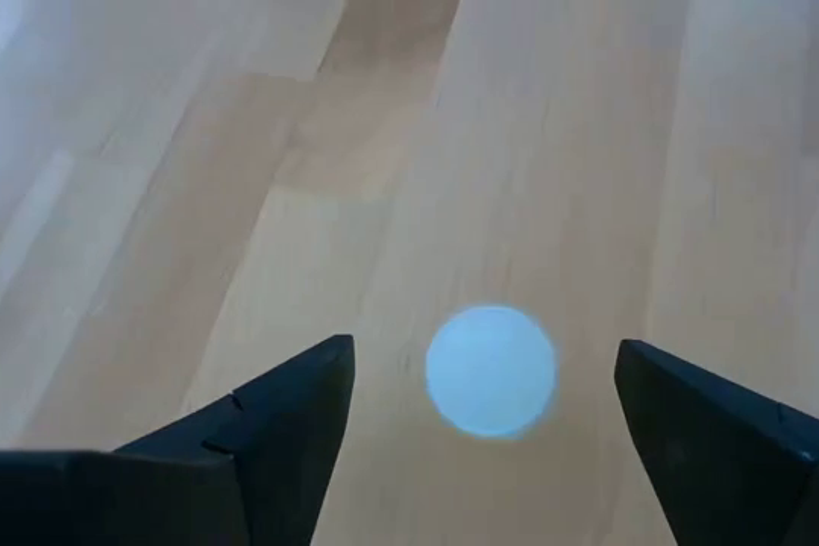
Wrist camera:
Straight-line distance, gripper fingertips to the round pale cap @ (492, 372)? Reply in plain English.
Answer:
Straight-line range from the fingertips to the round pale cap @ (492, 372): 1.3 centimetres.
